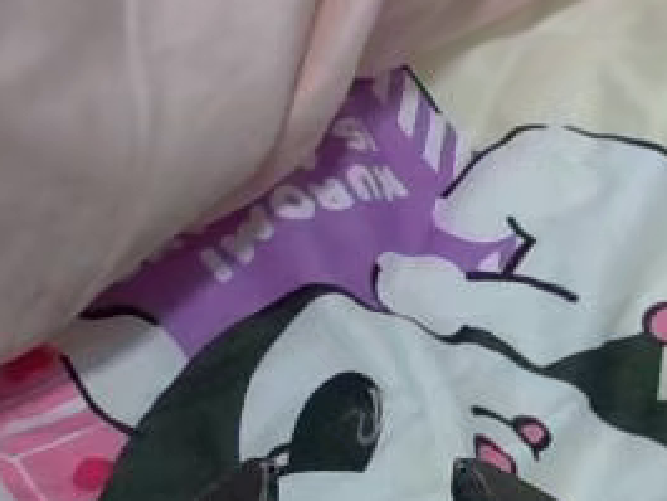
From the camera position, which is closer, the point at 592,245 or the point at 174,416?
the point at 174,416

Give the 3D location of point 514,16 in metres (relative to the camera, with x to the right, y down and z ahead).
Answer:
(0.048, -0.061, 0.282)

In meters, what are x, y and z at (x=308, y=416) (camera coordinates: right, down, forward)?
(-0.005, 0.032, 0.193)

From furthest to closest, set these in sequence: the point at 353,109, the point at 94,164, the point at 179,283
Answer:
the point at 353,109, the point at 179,283, the point at 94,164

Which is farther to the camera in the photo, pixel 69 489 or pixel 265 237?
pixel 265 237

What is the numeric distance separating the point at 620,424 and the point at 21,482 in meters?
0.12

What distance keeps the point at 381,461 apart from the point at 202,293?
5.0 centimetres

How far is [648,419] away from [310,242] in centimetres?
8.0

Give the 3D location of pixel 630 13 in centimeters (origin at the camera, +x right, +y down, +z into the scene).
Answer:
(8.0, -6.3, 29.0)

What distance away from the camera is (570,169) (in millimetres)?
247

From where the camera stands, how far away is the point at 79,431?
186mm

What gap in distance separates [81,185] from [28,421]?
4.7cm

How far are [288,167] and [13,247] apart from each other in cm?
6.3

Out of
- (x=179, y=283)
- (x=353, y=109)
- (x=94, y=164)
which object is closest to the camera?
(x=94, y=164)

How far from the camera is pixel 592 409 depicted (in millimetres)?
212

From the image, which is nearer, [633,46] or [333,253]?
[333,253]

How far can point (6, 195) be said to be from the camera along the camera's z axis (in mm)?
158

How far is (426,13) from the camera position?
0.773 feet

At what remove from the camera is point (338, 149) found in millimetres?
236

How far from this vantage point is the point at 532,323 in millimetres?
220

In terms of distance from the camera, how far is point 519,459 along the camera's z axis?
0.20 meters

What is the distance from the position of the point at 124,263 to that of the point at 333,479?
5.5cm

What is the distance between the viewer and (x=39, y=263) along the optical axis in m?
0.17
